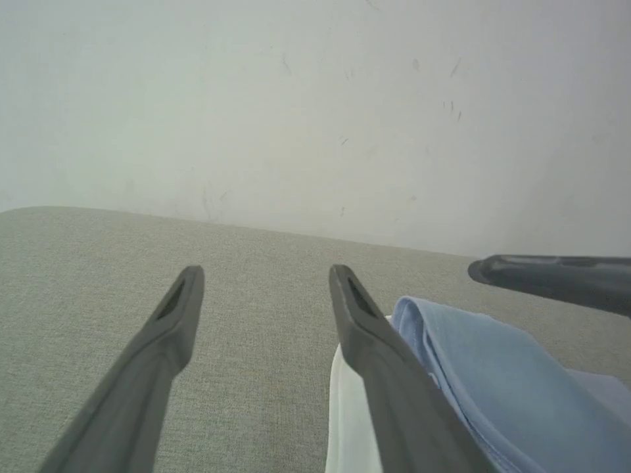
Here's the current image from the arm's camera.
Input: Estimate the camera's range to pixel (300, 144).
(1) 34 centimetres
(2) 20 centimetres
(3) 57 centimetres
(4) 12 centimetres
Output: (3)
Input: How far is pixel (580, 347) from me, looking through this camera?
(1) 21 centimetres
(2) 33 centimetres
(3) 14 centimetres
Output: (2)
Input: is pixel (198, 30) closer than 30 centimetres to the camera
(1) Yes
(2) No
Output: (2)
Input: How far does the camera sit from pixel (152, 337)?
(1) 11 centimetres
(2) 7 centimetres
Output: (2)
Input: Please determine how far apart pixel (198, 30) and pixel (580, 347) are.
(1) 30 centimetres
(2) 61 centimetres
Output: (2)
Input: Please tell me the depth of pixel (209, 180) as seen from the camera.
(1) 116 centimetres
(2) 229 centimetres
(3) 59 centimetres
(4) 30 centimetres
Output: (3)
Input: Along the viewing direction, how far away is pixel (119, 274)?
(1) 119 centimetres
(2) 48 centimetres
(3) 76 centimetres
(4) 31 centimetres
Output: (4)
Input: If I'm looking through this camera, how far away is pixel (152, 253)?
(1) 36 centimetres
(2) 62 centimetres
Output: (1)
